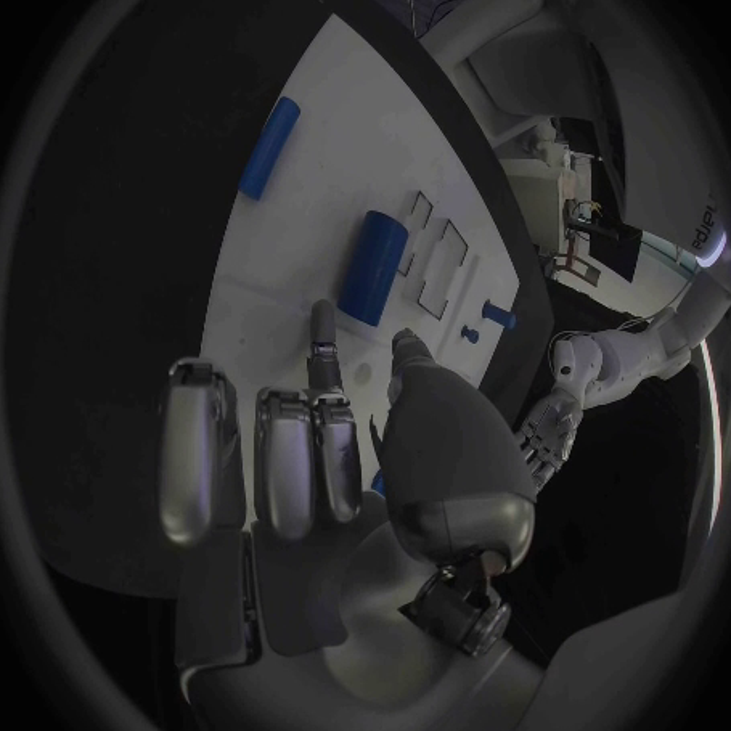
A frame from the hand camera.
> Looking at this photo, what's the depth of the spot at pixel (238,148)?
Maybe 9.1 cm.
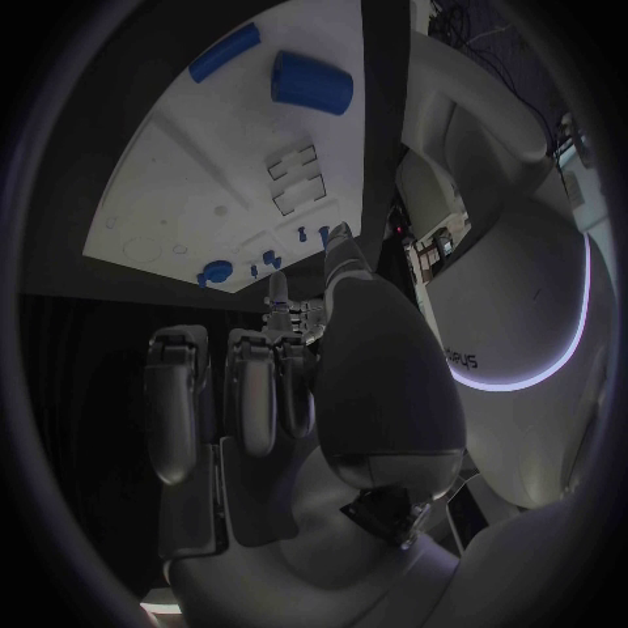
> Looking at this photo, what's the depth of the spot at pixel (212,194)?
Maybe 16.9 cm.
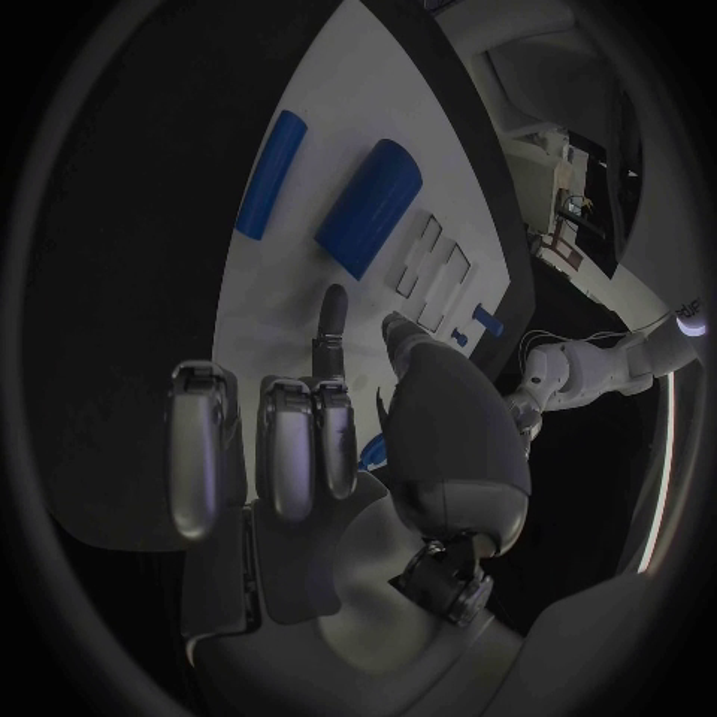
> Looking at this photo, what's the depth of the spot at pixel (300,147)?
Maybe 8.0 cm.
